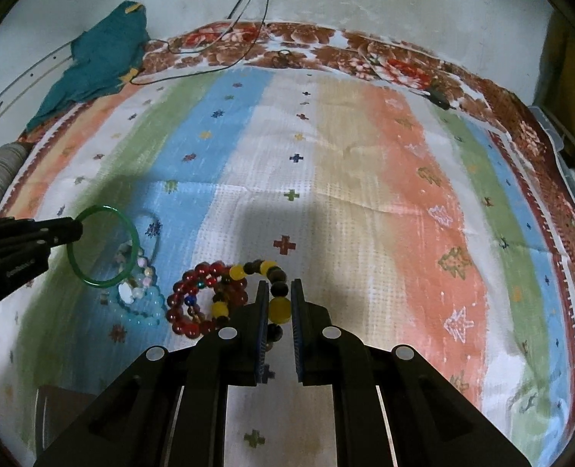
**Give the depth of point (99, 290) relative to the camera.
Options: 4.6 cm | 2.4 cm | 17.8 cm | 9.1 cm**
17.8 cm

**Which is at less depth: point (404, 163) or point (149, 404)?
Options: point (149, 404) | point (404, 163)**
point (149, 404)

**Please compare point (305, 312) and point (92, 183) and say which is nearer to the camera.
Options: point (305, 312) | point (92, 183)**
point (305, 312)

**Hey, which is nearer the camera, point (363, 154) or point (442, 403)?
Options: point (442, 403) | point (363, 154)**
point (442, 403)

